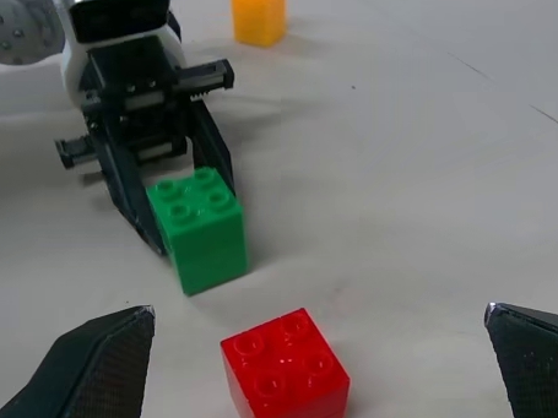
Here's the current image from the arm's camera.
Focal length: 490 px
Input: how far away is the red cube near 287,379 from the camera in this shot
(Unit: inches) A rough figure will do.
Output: roughly 6 inches
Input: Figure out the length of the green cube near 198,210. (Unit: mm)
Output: roughly 48 millimetres
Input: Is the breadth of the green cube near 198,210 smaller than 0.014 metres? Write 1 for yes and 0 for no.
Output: 0
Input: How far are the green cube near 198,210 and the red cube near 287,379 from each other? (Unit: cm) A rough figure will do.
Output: roughly 8 centimetres
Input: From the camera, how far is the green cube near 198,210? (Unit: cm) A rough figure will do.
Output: roughly 20 centimetres
